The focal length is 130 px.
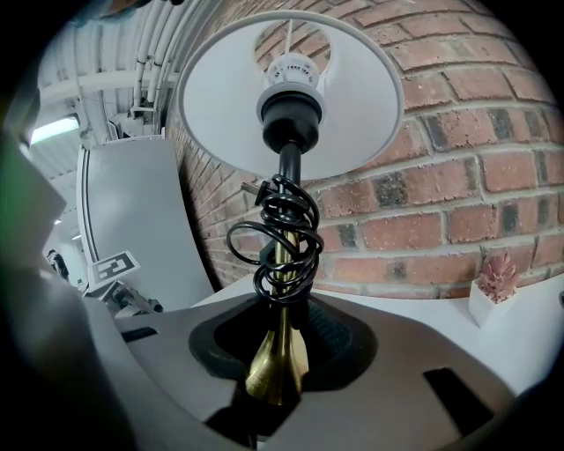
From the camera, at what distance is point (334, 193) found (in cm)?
19.4

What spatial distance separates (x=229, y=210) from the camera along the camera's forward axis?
1.371 ft

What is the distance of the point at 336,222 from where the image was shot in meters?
0.204

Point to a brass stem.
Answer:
[278,365]

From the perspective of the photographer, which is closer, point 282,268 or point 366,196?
point 282,268

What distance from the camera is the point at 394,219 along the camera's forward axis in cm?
14.8

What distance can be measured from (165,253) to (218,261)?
0.280 metres

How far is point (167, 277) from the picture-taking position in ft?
1.688

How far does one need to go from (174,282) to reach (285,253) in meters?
0.757

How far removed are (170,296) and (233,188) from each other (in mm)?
648

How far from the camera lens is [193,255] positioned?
2.032ft

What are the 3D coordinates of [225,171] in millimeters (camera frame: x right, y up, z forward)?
(-184, 171, 379)

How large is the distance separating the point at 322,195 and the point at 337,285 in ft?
0.553

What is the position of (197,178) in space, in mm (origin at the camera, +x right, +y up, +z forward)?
(-422, 233, 565)

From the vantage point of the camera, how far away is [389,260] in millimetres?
162

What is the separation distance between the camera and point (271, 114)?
9.5 cm

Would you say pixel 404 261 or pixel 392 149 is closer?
pixel 392 149

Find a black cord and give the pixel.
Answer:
[282,239]

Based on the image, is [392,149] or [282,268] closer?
[282,268]
